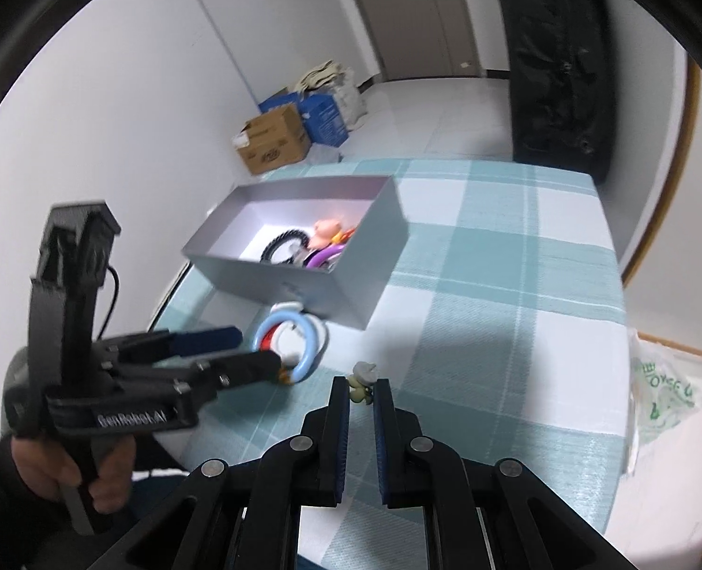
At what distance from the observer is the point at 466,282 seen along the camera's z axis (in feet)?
0.63

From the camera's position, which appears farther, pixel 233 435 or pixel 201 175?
pixel 201 175

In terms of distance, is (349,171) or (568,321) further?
(349,171)

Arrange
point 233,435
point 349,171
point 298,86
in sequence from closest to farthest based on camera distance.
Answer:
point 233,435 < point 349,171 < point 298,86

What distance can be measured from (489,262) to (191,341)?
227 mm

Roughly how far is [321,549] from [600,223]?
31.9cm

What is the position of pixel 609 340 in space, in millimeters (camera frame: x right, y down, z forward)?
(164, 31, 126)

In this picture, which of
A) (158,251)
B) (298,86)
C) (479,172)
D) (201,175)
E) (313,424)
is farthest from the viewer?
(298,86)

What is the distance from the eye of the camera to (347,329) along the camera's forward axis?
202 millimetres

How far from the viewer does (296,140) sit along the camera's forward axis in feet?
3.47

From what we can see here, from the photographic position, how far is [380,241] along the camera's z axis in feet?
0.64

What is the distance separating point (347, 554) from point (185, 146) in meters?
1.25

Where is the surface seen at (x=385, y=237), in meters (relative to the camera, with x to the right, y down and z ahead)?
(0.024, -0.033, 0.200)

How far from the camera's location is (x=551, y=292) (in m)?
0.16

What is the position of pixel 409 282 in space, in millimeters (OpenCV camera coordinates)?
(43, -2, 211)

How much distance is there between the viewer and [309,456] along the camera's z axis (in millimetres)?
69

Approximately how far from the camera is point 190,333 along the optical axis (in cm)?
18.7

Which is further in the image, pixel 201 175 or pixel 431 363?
pixel 201 175

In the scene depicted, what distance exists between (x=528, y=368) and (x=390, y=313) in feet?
0.33

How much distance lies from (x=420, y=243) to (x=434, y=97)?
1826 mm

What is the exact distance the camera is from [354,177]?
0.21 metres

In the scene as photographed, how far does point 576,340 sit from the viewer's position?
0.450ft

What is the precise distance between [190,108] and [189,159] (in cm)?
22.7
